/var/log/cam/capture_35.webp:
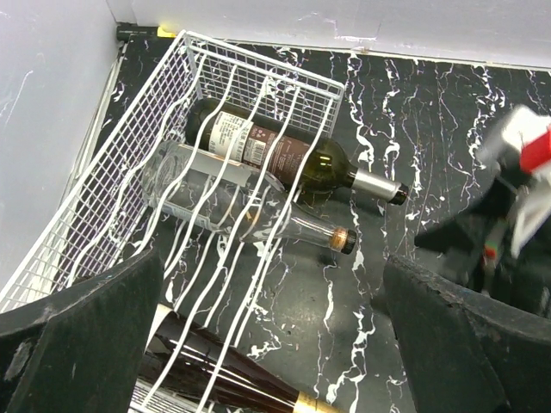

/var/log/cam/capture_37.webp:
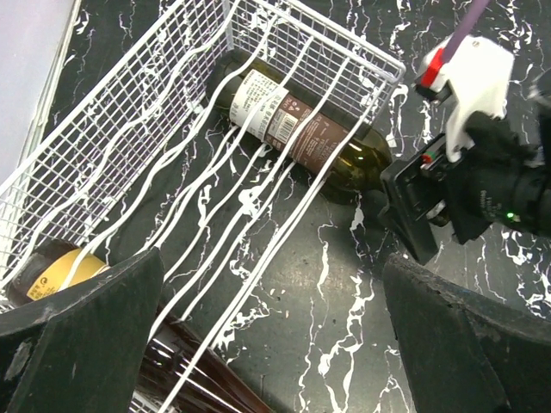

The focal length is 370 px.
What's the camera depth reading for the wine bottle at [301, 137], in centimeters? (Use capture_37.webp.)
37.9
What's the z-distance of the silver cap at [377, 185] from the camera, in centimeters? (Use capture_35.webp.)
46.4
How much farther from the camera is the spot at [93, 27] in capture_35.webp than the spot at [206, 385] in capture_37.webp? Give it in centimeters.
25.0
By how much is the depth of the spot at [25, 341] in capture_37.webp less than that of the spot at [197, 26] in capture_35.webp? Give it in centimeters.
56.7
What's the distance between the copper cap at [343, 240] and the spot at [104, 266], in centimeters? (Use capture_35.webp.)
30.3
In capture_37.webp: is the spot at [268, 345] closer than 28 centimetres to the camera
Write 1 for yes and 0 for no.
0
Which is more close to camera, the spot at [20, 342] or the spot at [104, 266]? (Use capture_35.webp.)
spot at [20, 342]
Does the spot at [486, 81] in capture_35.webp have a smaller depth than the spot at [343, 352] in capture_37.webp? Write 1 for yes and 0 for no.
0
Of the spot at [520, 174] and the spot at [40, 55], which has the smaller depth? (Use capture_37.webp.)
spot at [520, 174]
